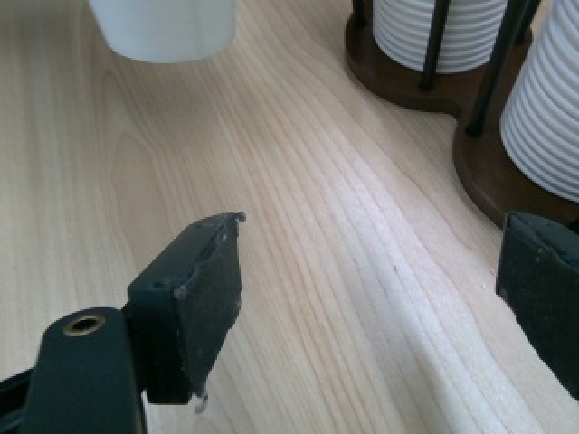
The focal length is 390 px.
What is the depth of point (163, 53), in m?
0.152
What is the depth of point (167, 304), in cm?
6.5
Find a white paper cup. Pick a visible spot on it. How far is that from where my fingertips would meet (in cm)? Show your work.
Where the fingertips would meet: at (368, 239), depth ≈ 11.2 cm
White paper cup: at (158, 31), depth ≈ 14.5 cm
Ahead = object depth - fingertip depth = 14.5 - 11.2 = 3.3 cm
Right of the fingertips ≈ -7.5 cm
Down from the fingertips ≈ -7.5 cm
Straight-line distance = √(ahead² + right² + down²) = √(3.3² + (-7.5)² + (-7.5)²) = 11.1 cm
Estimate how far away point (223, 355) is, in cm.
15.7
